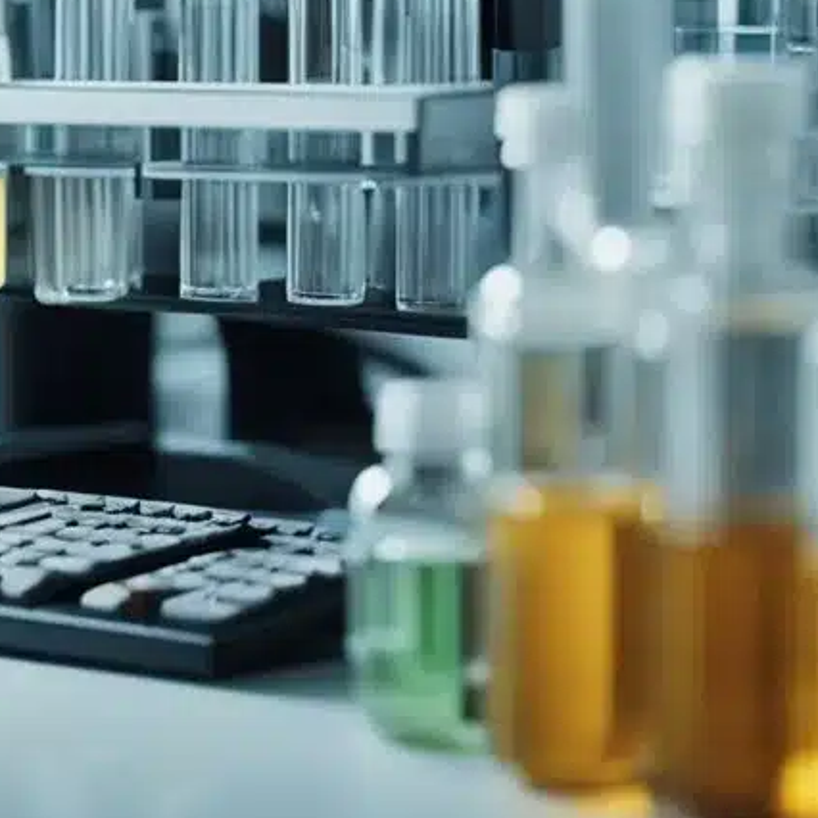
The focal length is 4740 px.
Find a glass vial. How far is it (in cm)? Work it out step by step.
Pixel: (559, 479)
Endpoints: (538, 87), (573, 788)
Apparent size = sqrt((573 - 538)^2 + (788 - 87)^2) = 702 px
Actual size ≈ 16.8 cm
Depth = focal length * actual size / apparent size = 4740 * 16.8 / 702 = 113.4 cm
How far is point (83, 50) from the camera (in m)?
1.421
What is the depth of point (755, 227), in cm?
108.8
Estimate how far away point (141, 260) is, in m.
1.434
